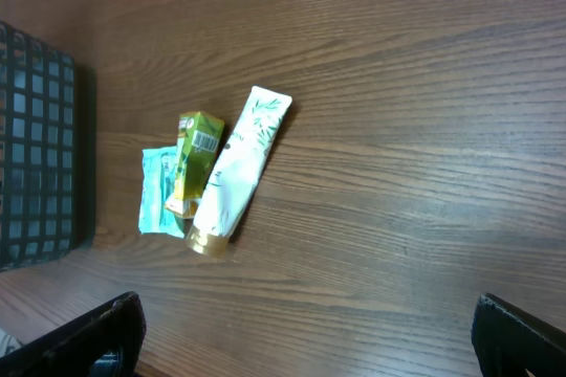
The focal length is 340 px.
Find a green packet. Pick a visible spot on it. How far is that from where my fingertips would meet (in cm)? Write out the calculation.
Where the fingertips would meet: pixel (305, 311), depth ≈ 9.5 cm
Green packet: pixel (202, 126), depth ≈ 42.0 cm
Forward = object depth - fingertip depth = 42.0 - 9.5 = 32.5 cm
Right of the fingertips ≈ -12.7 cm
Down from the fingertips ≈ -11.0 cm
Total distance = sqrt(forward^2 + right^2 + down^2) = sqrt(32.5^2 + (-12.7)^2 + (-11.0)^2) = 36.6 cm
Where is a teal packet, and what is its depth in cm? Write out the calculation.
Position in the image: (158, 221)
Opposite edges: (154, 148), (161, 233)
Apparent span = sqrt((161 - 154)^2 + (233 - 148)^2) = 85 px
Actual span ≈ 12.5 cm
Depth = focal length * actual span / apparent span = 340 * 12.5 / 85 = 50.0 cm
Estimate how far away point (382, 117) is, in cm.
36.6
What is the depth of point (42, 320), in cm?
64.4
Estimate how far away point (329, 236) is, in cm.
38.5
